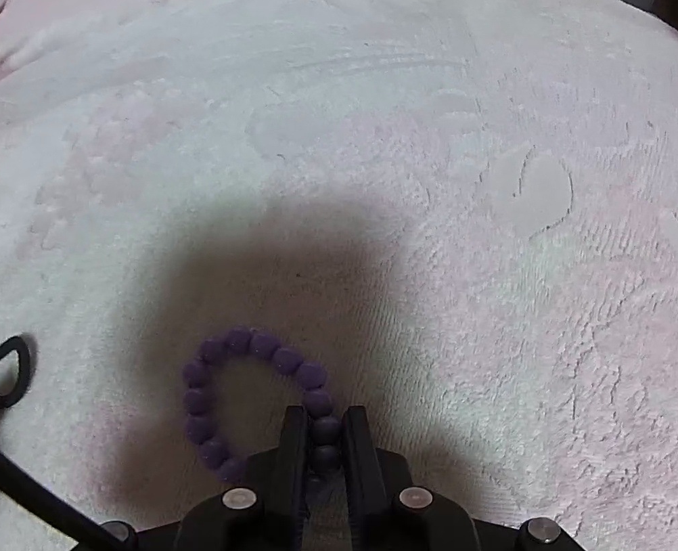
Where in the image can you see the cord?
(7, 367)

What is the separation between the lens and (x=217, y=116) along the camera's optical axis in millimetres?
206

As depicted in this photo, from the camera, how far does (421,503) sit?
7.4cm

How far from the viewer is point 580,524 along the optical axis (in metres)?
0.10

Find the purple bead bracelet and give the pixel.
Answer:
[243, 394]

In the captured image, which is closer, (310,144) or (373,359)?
(373,359)

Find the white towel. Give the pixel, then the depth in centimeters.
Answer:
[447,170], 17.5 centimeters

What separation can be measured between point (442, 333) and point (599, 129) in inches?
6.47

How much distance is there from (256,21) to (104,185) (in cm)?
18.8

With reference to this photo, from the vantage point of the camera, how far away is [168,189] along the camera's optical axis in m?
0.18

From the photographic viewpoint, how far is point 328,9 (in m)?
0.28

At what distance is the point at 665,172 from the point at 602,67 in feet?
0.36

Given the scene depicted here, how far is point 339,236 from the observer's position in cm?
15.9

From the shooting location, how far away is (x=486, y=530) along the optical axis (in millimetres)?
70

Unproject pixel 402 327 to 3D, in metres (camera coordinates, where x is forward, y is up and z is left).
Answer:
(0.139, -0.018, -0.021)

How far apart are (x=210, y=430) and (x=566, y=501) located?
0.388 feet

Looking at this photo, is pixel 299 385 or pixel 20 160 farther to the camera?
pixel 20 160

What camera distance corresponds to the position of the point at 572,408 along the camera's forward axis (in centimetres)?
12.1

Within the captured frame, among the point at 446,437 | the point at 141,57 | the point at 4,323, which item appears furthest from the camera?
the point at 141,57

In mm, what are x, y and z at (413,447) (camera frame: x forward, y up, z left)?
(118, -52, -23)
